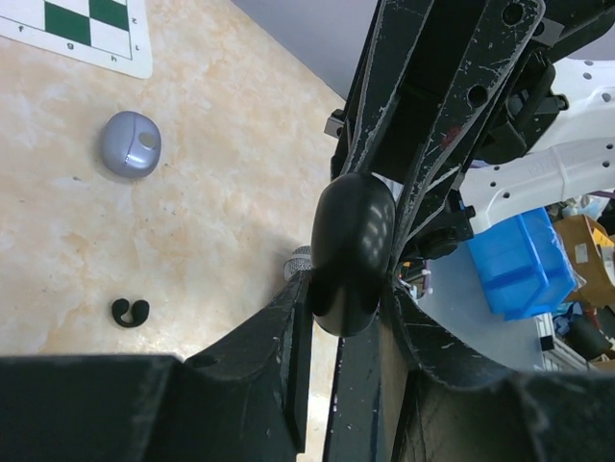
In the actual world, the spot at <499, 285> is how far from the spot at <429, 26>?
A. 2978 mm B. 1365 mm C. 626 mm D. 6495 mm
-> C
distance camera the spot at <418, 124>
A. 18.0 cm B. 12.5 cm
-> A
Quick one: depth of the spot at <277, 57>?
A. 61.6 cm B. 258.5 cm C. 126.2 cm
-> A
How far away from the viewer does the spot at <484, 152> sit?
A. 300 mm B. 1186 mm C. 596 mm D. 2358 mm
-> A
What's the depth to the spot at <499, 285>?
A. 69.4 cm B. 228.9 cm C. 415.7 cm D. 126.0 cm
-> A
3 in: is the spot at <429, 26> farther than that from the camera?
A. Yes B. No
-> A
